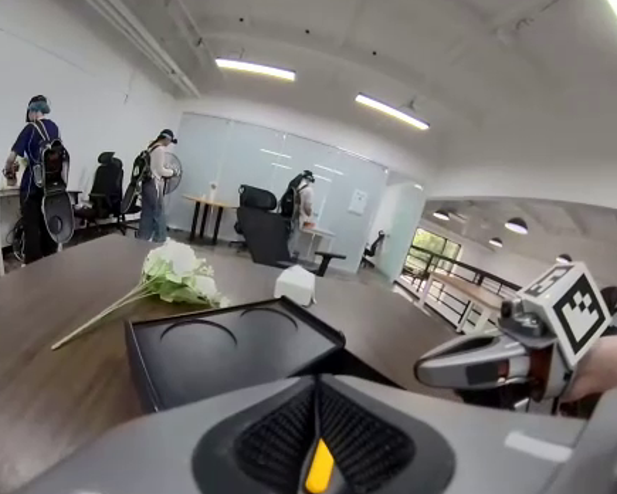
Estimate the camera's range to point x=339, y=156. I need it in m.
Depth: 3.875 m.
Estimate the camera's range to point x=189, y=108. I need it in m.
Depth: 3.519 m.
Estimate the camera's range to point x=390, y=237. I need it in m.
Depth: 4.842 m.
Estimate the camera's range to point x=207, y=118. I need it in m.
Depth: 3.585 m.
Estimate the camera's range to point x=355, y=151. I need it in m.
Depth: 3.873 m.
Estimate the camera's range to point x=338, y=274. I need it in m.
Depth: 3.904 m.
